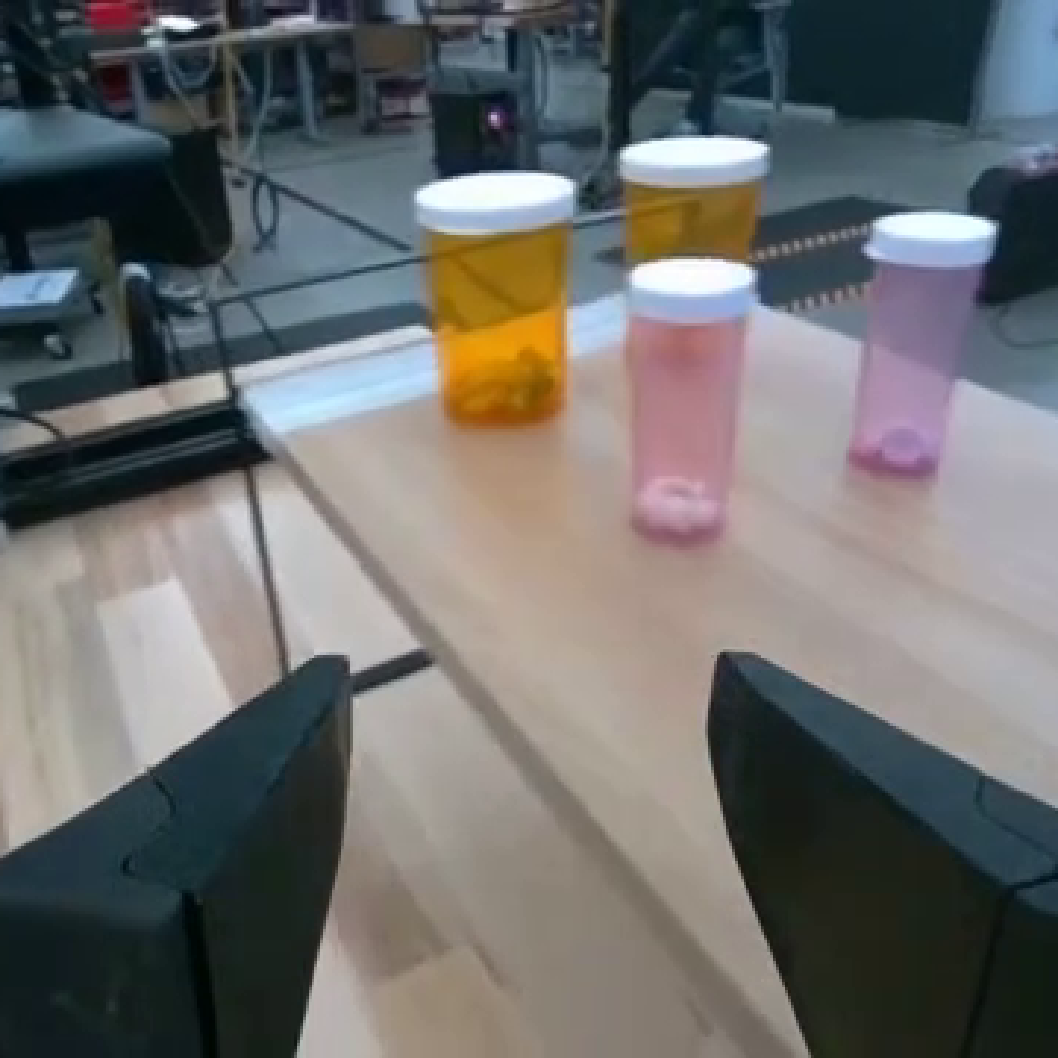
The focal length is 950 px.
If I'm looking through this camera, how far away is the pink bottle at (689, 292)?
It's roughly 20.0 centimetres from the lens.
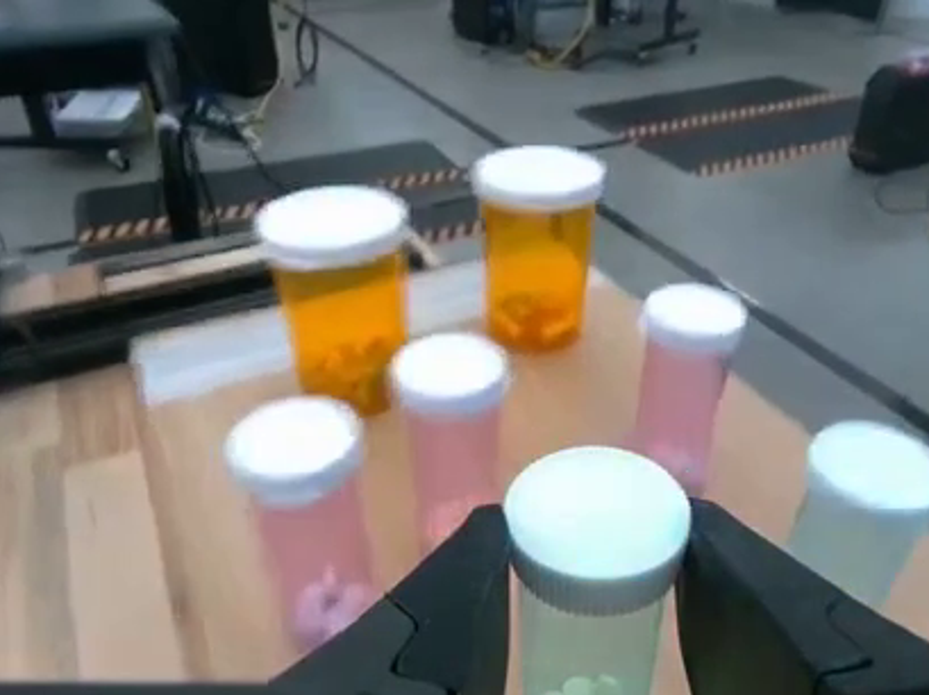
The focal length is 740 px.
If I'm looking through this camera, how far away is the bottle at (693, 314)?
It's roughly 19.3 centimetres from the lens.
